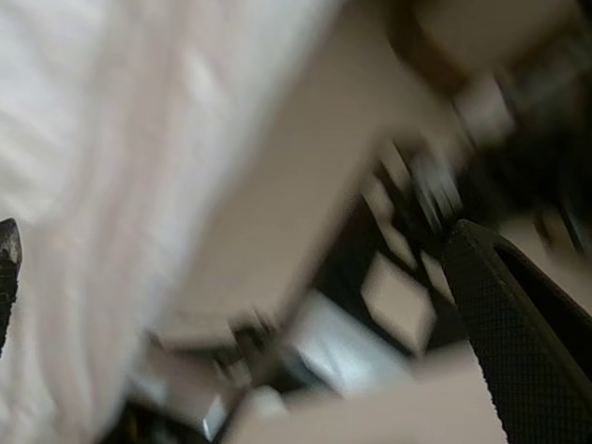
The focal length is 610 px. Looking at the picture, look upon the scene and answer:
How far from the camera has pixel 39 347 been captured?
40.6 centimetres

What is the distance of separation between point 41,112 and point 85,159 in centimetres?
4.5

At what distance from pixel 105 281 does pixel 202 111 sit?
133 millimetres

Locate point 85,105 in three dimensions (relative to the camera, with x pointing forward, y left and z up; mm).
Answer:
(447, 157, 89)

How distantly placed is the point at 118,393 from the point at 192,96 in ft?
0.733

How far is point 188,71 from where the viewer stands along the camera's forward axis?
404 millimetres

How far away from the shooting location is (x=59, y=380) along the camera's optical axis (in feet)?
1.351

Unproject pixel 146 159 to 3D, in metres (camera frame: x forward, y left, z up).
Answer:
(0.399, 0.099, 0.042)

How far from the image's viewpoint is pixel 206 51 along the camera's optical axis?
41.1 cm

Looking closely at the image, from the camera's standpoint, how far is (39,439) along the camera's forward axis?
1.363 ft

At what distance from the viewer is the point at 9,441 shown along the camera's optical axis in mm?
403

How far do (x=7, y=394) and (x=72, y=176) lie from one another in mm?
164

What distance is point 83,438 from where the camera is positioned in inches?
16.86

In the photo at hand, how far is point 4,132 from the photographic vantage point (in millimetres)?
388

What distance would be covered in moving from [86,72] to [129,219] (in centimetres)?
13.0

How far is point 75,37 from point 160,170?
13.0 centimetres

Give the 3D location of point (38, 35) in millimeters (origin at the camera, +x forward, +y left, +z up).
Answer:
(410, 178, 131)

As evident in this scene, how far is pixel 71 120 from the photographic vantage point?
0.441 metres
